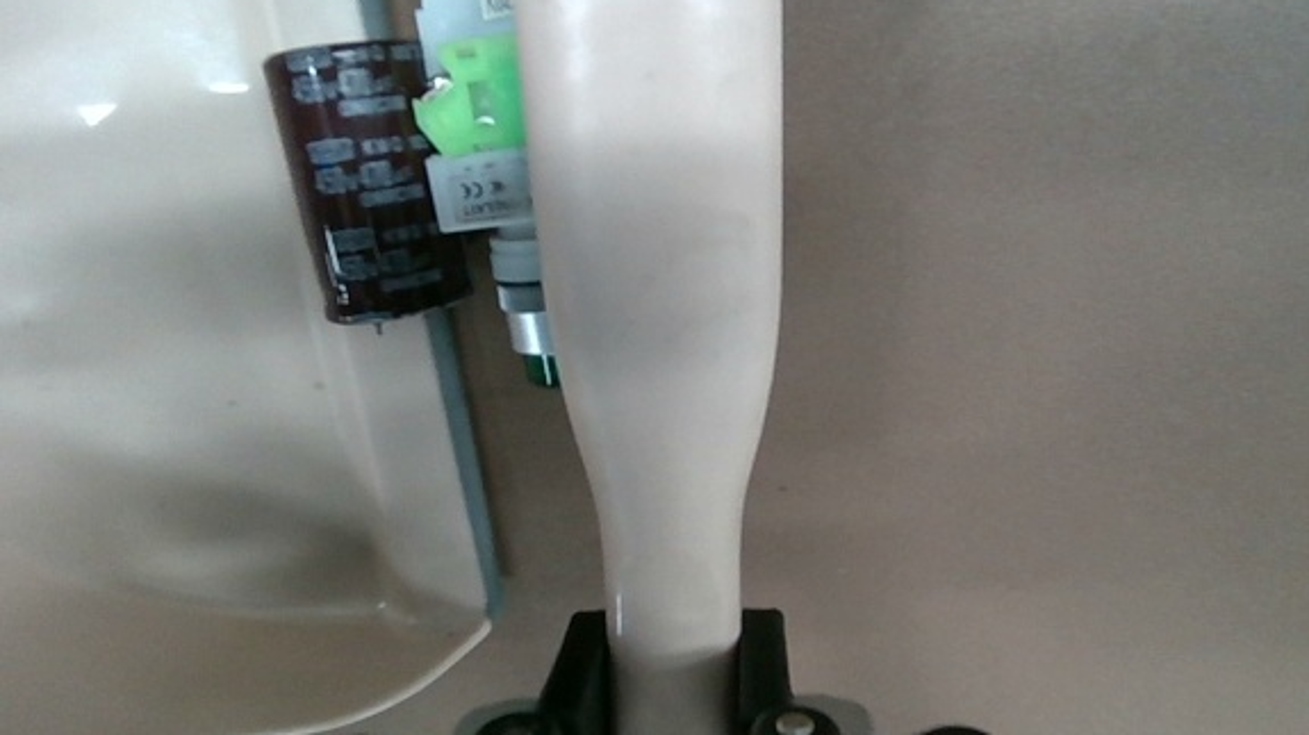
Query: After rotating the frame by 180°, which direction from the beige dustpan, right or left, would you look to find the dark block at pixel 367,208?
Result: left
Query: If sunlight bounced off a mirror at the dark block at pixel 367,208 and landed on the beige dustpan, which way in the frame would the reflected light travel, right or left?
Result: left
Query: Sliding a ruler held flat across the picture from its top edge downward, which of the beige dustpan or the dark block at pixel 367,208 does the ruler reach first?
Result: the dark block
